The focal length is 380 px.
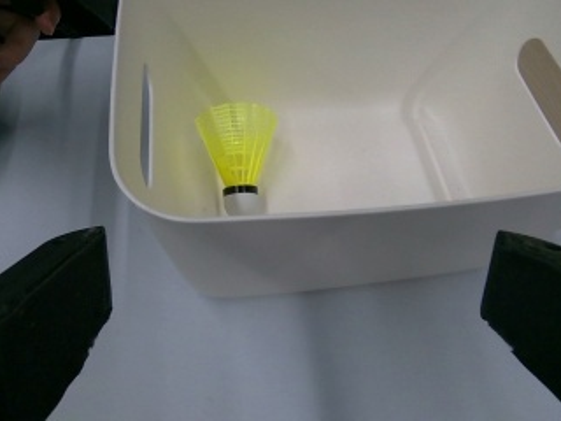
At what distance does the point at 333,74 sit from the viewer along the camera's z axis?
326mm

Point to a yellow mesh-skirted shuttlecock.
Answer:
(237,153)

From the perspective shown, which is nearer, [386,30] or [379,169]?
[386,30]

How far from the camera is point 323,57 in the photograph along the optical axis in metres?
0.308

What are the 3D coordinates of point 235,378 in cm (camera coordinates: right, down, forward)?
(-3.0, 11.1, 25.1)

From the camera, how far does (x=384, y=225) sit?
0.161 metres

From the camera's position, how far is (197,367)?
9.92 inches

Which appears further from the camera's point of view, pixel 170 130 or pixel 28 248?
pixel 28 248

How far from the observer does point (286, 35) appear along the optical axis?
0.933ft

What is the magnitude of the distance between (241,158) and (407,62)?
16.8 centimetres

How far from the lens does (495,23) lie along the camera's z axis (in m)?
0.281

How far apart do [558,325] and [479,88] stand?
0.915ft

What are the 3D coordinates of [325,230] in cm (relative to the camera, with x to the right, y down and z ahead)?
(1.8, 0.8, 15.8)

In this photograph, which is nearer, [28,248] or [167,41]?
[167,41]

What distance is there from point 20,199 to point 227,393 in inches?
8.80

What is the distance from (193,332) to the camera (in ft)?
0.859

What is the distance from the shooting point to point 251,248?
0.168m

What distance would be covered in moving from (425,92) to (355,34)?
3.78 inches
